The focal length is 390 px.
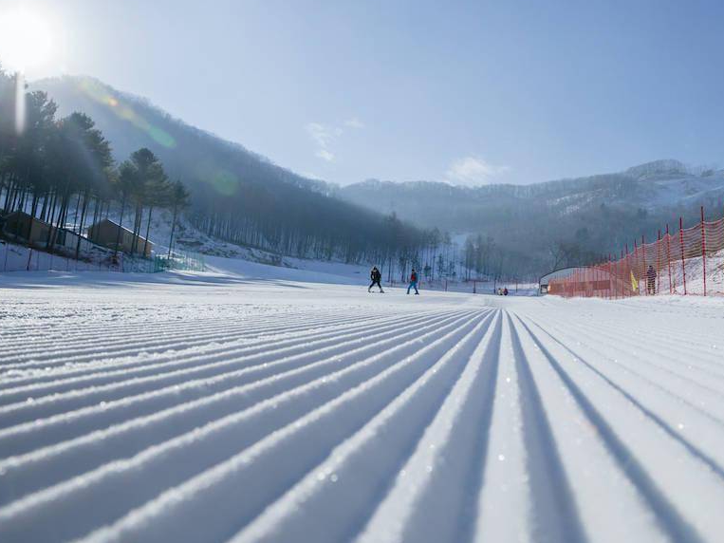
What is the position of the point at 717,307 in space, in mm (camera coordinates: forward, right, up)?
(5399, 5226, -528)

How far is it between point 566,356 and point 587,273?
26.2m

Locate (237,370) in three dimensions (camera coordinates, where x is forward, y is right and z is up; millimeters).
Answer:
(1406, -436, -355)

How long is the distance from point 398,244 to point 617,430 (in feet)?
244

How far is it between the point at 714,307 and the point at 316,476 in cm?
713

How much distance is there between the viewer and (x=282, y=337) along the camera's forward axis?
2283 millimetres

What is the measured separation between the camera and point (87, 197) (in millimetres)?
32134

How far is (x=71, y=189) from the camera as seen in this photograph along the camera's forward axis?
101ft

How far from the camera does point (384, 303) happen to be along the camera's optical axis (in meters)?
7.33

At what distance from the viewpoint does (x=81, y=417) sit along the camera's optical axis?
0.93 metres

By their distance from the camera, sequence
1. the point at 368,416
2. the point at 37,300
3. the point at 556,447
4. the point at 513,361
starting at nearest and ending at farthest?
1. the point at 556,447
2. the point at 368,416
3. the point at 513,361
4. the point at 37,300

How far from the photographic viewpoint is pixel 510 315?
5566 mm

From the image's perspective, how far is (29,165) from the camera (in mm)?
28384

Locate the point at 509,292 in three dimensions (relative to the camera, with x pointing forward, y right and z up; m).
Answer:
(49.26, 19.11, -2.84)

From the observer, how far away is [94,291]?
25.5ft

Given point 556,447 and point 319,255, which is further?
point 319,255

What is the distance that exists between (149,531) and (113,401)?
644 mm

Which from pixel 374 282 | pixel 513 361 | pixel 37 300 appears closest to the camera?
pixel 513 361

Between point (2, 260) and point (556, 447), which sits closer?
point (556, 447)

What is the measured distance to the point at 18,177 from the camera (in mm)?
30837

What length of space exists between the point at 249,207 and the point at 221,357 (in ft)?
236

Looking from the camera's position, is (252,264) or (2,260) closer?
(2,260)

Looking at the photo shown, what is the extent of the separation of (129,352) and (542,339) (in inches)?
97.5
